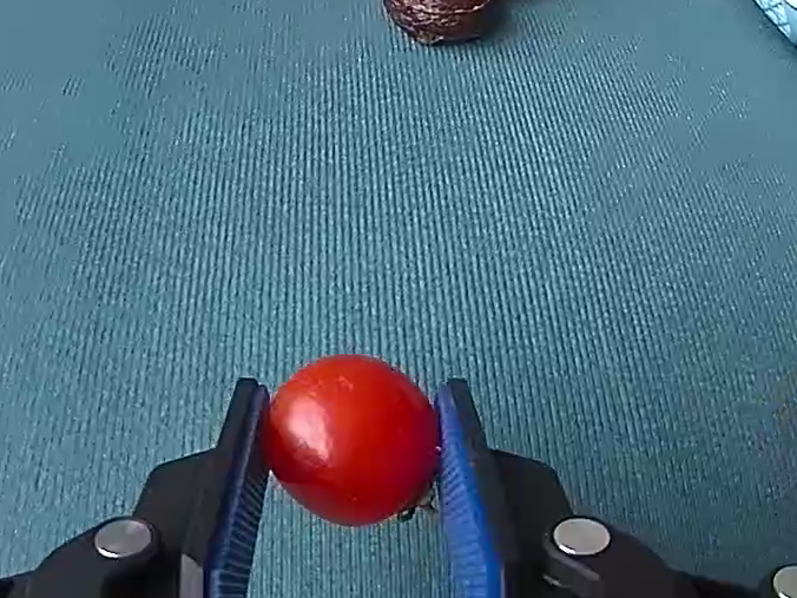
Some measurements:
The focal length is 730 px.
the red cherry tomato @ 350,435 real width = 28 mm
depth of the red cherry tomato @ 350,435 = 105 mm
